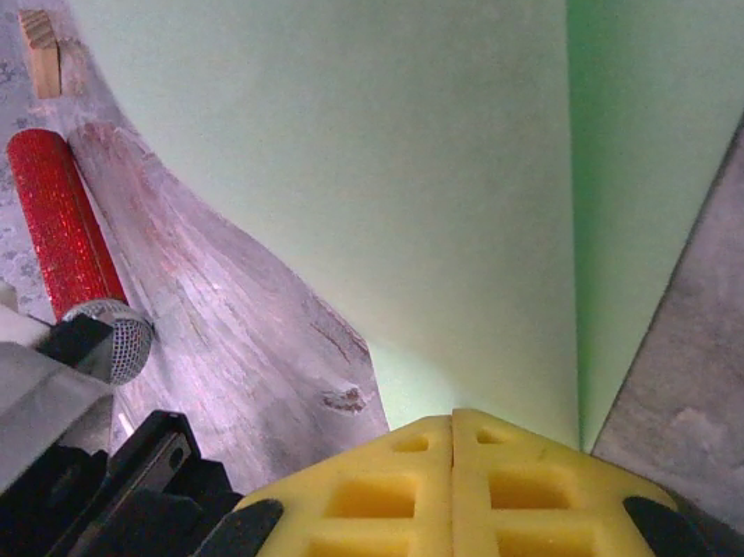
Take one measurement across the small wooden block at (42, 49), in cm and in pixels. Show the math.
Physical size ≈ 6.0 cm
Edges: (34, 10), (52, 97)
Size in the image = sqrt((52 - 34)^2 + (97 - 10)^2) = 89 px
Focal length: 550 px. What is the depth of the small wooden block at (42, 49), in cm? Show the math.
Depth = focal length * physical size / size in the image = 550 * 6.0 / 89 = 37.1 cm
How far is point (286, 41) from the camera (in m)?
0.087
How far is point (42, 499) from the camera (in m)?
0.107
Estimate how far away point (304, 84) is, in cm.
8.7
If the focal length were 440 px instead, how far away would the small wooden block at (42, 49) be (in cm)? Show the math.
Depth = focal length * physical size / size in the image = 440 * 6.0 / 89 = 29.7 cm
